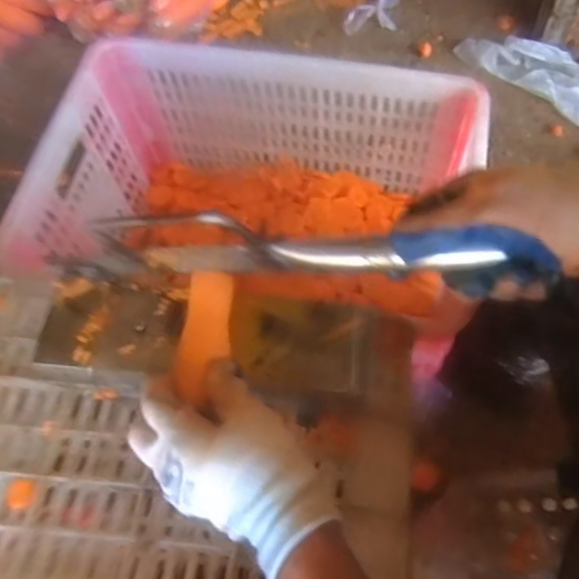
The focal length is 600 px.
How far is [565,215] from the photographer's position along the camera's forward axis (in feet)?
0.93

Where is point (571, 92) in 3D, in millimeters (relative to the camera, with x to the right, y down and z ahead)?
(570, -399, 1134)

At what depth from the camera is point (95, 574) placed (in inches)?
18.94

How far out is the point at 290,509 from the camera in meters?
0.34

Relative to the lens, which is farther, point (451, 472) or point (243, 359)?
point (451, 472)

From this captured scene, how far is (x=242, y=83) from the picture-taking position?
33.48 inches

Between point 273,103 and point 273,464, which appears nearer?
point 273,464

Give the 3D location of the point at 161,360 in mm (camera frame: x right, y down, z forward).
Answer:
(-97, 54, 478)

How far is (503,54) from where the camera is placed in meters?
1.20

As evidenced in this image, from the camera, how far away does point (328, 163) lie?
99.0 cm

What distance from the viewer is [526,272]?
1.034 ft

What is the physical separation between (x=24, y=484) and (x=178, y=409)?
212 mm

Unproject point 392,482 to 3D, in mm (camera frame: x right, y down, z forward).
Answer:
(90, 166, 517)

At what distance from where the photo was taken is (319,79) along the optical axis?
818mm

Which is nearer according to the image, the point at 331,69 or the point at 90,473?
the point at 90,473

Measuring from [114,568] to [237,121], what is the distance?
660 mm

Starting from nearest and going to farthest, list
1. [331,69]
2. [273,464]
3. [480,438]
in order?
[273,464], [331,69], [480,438]

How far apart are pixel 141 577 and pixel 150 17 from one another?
1.03 metres

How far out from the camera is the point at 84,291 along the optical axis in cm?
50.1

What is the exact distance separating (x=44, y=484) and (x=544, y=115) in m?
1.07

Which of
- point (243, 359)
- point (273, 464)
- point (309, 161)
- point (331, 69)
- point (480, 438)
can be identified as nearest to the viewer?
point (273, 464)

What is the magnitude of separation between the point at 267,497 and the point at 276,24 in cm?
113.9

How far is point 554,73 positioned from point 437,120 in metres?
0.51
